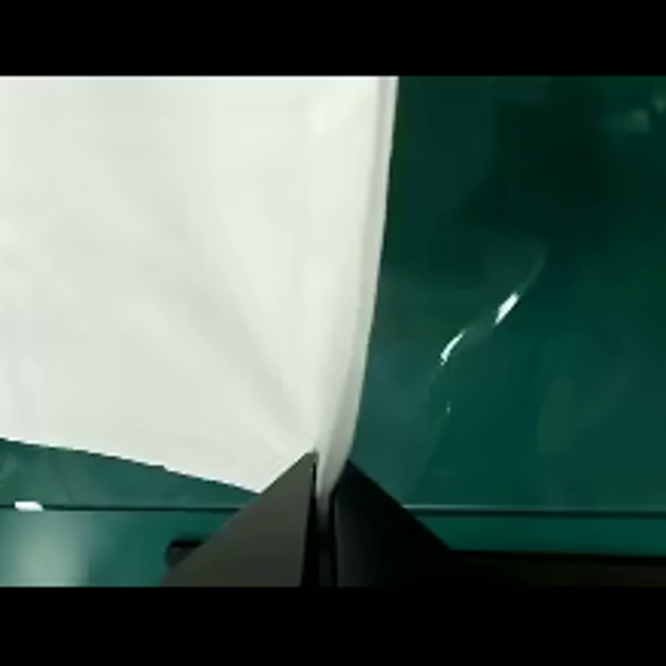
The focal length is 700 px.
sensor-to-point at (597, 488) distance (m): 0.287
closest between the point at (494, 369) and the point at (618, 193): point at (618, 193)
measured depth of the point at (427, 399) (m): 0.287
the point at (466, 342) range from camera (m): 0.271
the point at (597, 208) distance from the point at (618, 348) (m): 0.053
estimated depth of the point at (597, 208) (m): 0.237
